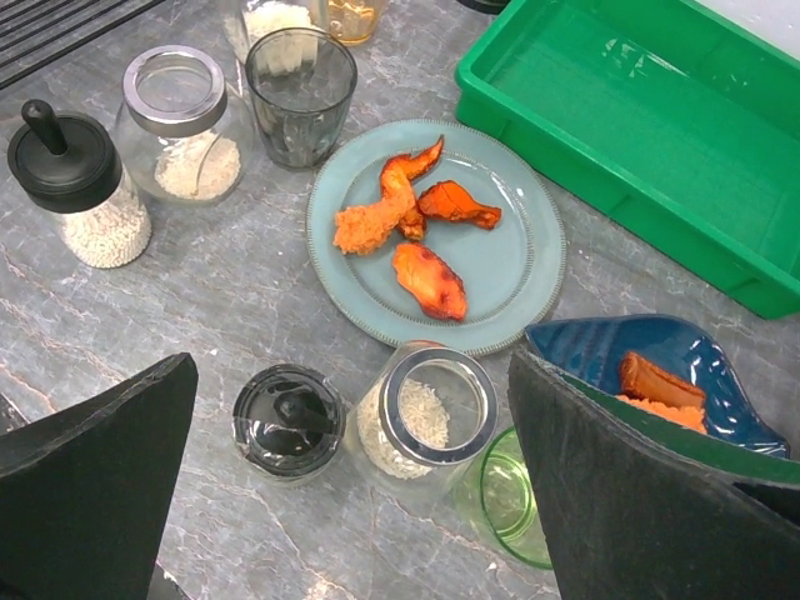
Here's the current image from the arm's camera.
Q: If something struck the blue dish at (678, 363) on its left as seen in the photo, would the blue dish at (678, 363) move toward the middle or the edge of the frame?
A: the middle
B: the edge
A: B: the edge
Q: Which is nearer the left edge of the frame, the steel-rimmed rice jar at (429, 419) or the black-lidded jar at (288, 421)?
A: the black-lidded jar
B: the steel-rimmed rice jar
A: A: the black-lidded jar
Q: If the steel-rimmed rice jar at (429, 419) stays put and the black-lidded jar at (288, 421) is nudged so they touch, which way is the black-lidded jar at (288, 421) nudged, right or left, as the camera sees it?
A: left
B: right
A: B: right
